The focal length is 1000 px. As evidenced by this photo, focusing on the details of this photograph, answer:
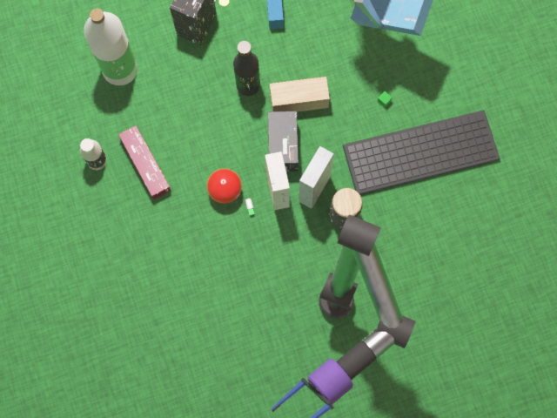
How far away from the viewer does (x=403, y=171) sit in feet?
7.869

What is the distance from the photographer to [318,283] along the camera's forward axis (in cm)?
234.8

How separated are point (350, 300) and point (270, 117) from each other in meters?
0.501

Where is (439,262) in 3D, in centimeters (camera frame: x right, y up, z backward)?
(38.1, -12.6, -235.7)

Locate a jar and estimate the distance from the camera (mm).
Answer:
[345, 206], 2264 mm

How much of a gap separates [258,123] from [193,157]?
0.592ft

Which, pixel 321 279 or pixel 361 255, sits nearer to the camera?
pixel 361 255

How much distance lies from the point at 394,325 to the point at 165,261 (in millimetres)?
624

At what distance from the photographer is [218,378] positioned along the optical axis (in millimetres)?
2297

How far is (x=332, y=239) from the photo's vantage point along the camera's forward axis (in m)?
2.374

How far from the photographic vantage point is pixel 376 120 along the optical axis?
2.446m

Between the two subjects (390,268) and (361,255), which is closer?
(361,255)

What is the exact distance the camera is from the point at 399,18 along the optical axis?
2.253 metres

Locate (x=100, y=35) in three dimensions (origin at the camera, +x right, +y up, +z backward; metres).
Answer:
(-0.397, 0.387, -2.225)

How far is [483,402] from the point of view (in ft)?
7.468

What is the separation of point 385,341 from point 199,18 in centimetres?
90.9

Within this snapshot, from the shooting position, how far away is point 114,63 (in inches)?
92.17

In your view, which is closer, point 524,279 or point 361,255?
point 361,255
